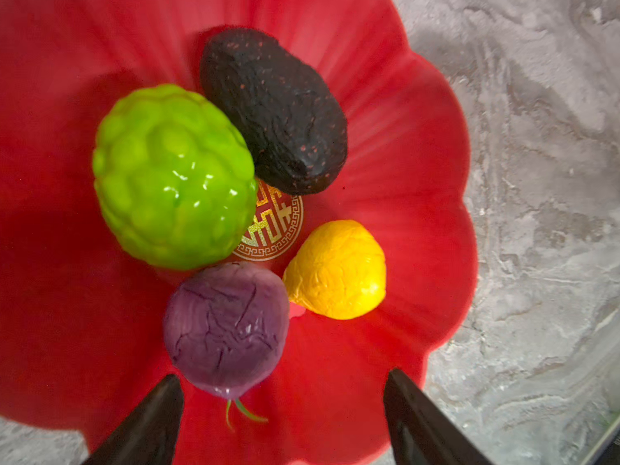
Which side of the fingers is the red bowl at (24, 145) on, and how far over?
Left by 101 millimeters

End effector frame, image vertical: up or down toward the red bowl?
Up

The purple fruit: how do the jaws need to move on all three axes to get there?
Left by 21 millimeters, up by 3 millimeters and forward by 22 millimeters

how far in front of the tool tip is the red bowl, along the approach
Approx. 51 millimeters

